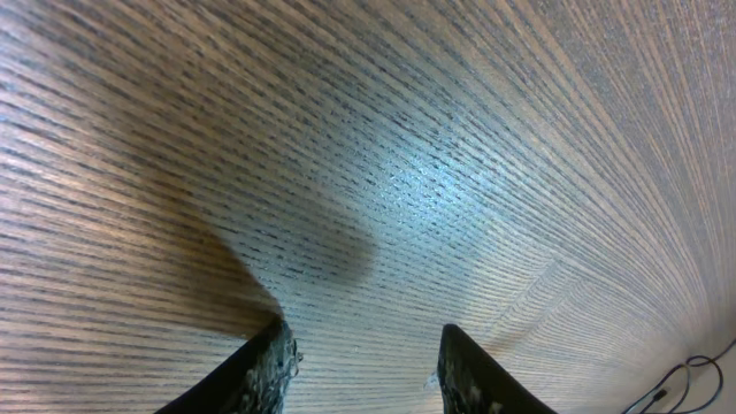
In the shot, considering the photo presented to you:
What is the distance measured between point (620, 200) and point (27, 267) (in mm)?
179

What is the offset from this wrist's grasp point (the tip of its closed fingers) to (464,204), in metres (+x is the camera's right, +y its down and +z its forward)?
(0.027, -0.035, 0.008)

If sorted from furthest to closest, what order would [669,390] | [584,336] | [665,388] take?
[669,390]
[665,388]
[584,336]

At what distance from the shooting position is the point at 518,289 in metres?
0.148

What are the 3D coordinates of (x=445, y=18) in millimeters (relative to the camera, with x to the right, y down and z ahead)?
(15, -36, 71)

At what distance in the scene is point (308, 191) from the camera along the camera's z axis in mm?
78

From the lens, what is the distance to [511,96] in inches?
3.52

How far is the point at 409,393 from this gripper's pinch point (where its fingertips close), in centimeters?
7.6

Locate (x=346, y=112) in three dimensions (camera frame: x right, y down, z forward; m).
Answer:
(-0.004, -0.019, 0.072)

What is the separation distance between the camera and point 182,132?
0.198 feet

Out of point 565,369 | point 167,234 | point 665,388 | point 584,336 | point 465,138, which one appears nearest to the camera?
point 167,234

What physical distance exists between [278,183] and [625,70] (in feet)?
0.330

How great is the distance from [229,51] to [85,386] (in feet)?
0.251

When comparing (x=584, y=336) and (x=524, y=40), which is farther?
(x=584, y=336)

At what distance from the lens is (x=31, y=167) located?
5.4 centimetres

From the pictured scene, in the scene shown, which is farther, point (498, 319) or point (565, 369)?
point (565, 369)

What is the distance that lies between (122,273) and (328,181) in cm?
4.2

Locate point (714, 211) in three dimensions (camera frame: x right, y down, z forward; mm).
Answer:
(196, 1, 209)

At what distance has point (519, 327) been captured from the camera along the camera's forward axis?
17.0 cm

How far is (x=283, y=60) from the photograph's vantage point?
61 millimetres

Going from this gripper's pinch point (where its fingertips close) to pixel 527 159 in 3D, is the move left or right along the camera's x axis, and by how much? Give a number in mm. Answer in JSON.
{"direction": "right", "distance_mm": 46}

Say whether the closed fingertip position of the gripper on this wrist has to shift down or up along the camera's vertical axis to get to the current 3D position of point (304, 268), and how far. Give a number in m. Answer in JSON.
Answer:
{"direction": "up", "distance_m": 0.019}

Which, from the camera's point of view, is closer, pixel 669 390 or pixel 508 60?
pixel 508 60

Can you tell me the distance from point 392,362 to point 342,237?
2.68 inches

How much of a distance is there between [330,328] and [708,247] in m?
0.274

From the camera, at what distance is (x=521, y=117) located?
0.312ft

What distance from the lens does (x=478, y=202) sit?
0.106 metres
